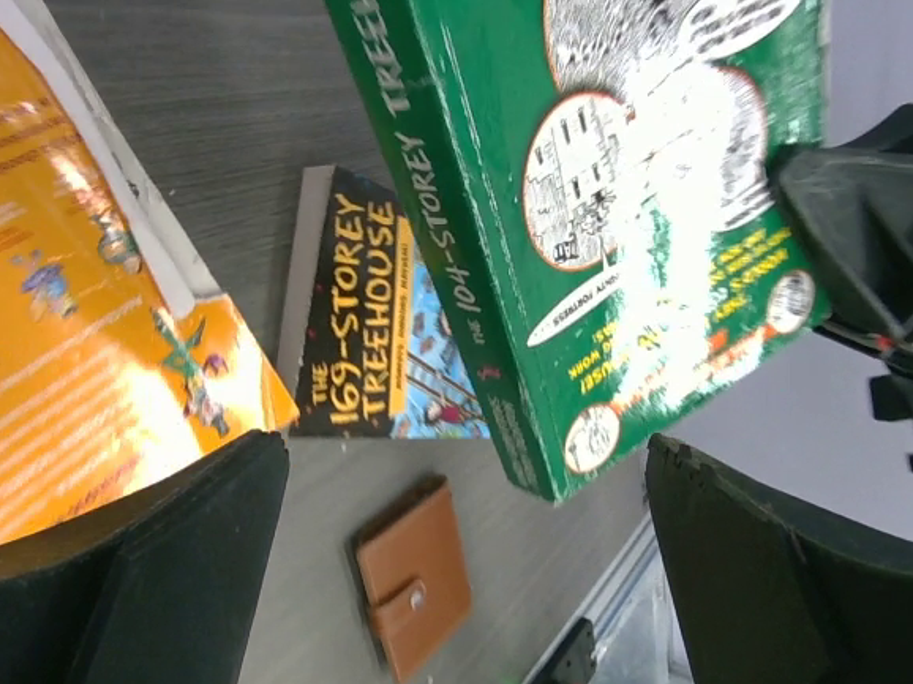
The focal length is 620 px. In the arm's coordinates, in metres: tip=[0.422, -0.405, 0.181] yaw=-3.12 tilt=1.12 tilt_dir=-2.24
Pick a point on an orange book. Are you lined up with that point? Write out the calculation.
Orange book: at (117, 370)
Where the gripper would land if lowered vertically: (162, 388)
Offset right in the picture ≈ -0.015 m
Offset up in the picture ≈ 0.008 m
Picture right, in the arm's axes = (cos(yaw), sin(yaw)) = (cos(-3.12), sin(-3.12)) = (-1.000, -0.022)
Picture up, in the arm's axes = (-sin(yaw), cos(yaw)) = (0.022, -1.000)
Move = offset right × picture right + offset up × picture up = -0.015 × (-1.000, -0.022) + 0.008 × (0.022, -1.000) = (0.015, -0.008) m
Target = tip + move = (0.422, -0.405) + (0.015, -0.008) = (0.437, -0.413) m
Distance to move = √(0.015² + (-0.008)²) = 0.017 m
Lined up (within 0.02 m)? 0.017 < 0.02, so yes
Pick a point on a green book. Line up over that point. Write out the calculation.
Green book: at (580, 135)
Where the gripper would land if lowered vertically: (162, 388)
Offset right in the picture ≈ 0.026 m
Offset up in the picture ≈ 0.074 m
Picture right, in the arm's axes = (cos(yaw), sin(yaw)) = (cos(-3.12), sin(-3.12)) = (-1.000, -0.022)
Picture up, in the arm's axes = (-sin(yaw), cos(yaw)) = (0.022, -1.000)
Move = offset right × picture right + offset up × picture up = 0.026 × (-1.000, -0.022) + 0.074 × (0.022, -1.000) = (-0.024, -0.075) m
Target = tip + move = (0.422, -0.405) + (-0.024, -0.075) = (0.398, -0.480) m
Distance to move = √((-0.024)² + (-0.075)²) = 0.079 m
Already lined up (within 0.02 m)? 0.079 ≥ 0.02, so no
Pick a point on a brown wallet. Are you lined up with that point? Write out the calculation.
Brown wallet: at (411, 564)
Where the gripper would land if lowered vertically: (162, 388)
Offset right in the picture ≈ 0.146 m
Offset up in the picture ≈ -0.124 m
Picture right, in the arm's axes = (cos(yaw), sin(yaw)) = (cos(-3.12), sin(-3.12)) = (-1.000, -0.022)
Picture up, in the arm's axes = (-sin(yaw), cos(yaw)) = (0.022, -1.000)
Move = offset right × picture right + offset up × picture up = 0.146 × (-1.000, -0.022) + (-0.124) × (0.022, -1.000) = (-0.149, 0.121) m
Target = tip + move = (0.422, -0.405) + (-0.149, 0.121) = (0.273, -0.284) m
Distance to move = √((-0.149)² + 0.121²) = 0.192 m
Lined up (within 0.02 m)? 0.192 ≥ 0.02, so no
